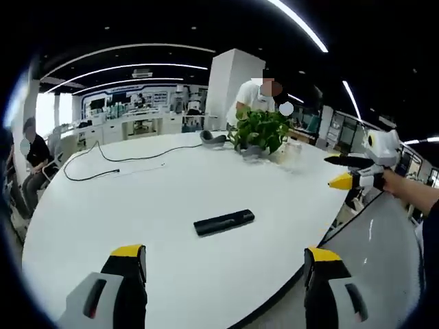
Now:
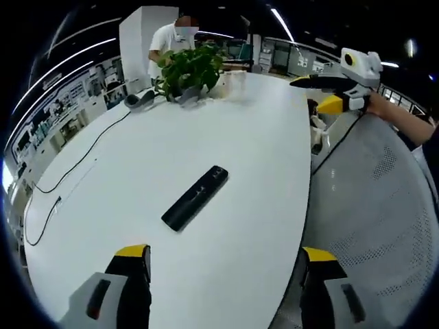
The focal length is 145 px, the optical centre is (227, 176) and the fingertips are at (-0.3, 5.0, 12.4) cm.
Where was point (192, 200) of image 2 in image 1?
[221, 223]
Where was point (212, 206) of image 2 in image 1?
[235, 232]
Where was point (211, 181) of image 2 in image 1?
[240, 217]
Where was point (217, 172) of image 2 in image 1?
[247, 214]
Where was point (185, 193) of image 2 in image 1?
[218, 217]
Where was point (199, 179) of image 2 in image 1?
[232, 213]
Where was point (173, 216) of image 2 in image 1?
[202, 227]
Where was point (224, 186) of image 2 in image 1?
[248, 224]
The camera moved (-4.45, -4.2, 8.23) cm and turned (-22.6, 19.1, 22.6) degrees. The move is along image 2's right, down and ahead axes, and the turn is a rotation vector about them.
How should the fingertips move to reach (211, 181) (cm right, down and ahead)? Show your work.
In image 1: (240, 217)
Lens distortion: too large to triangulate
Estimated depth ~ 27.1 cm
Right of the camera = (x - centre x) * depth / focal length = (211 - 227) * 27.1 / 145 = -3.0 cm
Down from the camera = (y - centre y) * depth / focal length = (181 - 176) * 27.1 / 145 = 0.9 cm
Offset = (right, down, depth) - fingertips = (-3.0, 0.9, 27.1) - (-0.3, 5.0, 12.4) = (-2.7, -4.1, 14.7) cm
Between the fingers? no
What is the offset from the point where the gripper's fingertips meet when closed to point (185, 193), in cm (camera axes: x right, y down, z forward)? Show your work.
In image 1: (218, 217)
Lens distortion: small
Without the rotation = (218, 217) rotated by (22.6, -19.1, -22.6) degrees = (175, 171)
Disparity in y = 171 - 193 = -22 px
Pixels from centre = 171 - 176 = -5 px
Depth = (focal length * move down - pixels from centre * move ahead) / disparity = (145 * (-4.2) - (-5) * 8.23) / (-22) = (-609 - (-41.15)) / (-22) = -567.85 / (-22) = 25.8 cm
Right of the camera ~ -7.6 cm
Down from the camera ~ 3.2 cm
Offset = (right, down, depth) - fingertips = (-7.6, 3.2, 25.8) - (-0.3, 5.0, 12.4) = (-7.3, -1.8, 13.4) cm
Between the fingers? no
